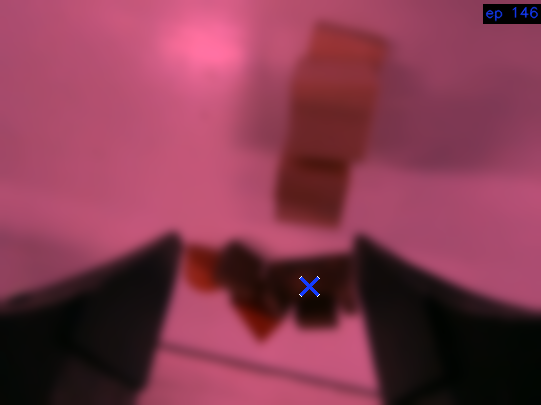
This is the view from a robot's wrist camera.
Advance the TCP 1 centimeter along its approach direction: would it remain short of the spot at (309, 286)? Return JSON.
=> {"result": true}
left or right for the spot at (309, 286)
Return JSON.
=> {"result": "right"}
